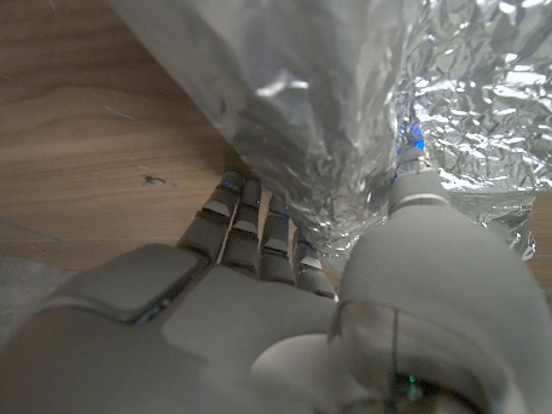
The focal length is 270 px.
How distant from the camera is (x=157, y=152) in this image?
14.0 cm

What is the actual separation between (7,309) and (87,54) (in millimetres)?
660

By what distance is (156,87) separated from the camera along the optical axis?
107 millimetres

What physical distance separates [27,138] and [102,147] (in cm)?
3.5

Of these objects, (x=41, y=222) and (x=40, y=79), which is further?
(x=41, y=222)

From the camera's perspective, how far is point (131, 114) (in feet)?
0.397

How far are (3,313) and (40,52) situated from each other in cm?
64.7

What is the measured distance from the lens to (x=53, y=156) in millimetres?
155

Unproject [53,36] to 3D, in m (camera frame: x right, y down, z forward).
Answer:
(-0.071, -0.050, 0.098)

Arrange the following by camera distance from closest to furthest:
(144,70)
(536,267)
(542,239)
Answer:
(144,70) → (542,239) → (536,267)

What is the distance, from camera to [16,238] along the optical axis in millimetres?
281

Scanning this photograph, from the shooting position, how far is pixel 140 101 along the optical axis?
0.114 meters

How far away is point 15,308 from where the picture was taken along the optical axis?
1.848 ft

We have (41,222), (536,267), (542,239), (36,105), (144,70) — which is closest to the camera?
(144,70)

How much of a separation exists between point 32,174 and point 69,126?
0.215 ft

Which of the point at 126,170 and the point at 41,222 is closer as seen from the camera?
the point at 126,170

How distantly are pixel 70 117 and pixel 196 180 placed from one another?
5.6 centimetres

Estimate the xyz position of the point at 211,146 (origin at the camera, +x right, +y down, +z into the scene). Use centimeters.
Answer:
(-2.8, -2.5, 12.9)

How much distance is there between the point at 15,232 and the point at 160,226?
0.154 meters

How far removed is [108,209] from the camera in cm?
19.9

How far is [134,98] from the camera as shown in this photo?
4.46 inches

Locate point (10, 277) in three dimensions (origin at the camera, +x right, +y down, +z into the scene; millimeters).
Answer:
(-385, 96, 444)

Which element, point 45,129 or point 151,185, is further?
point 151,185
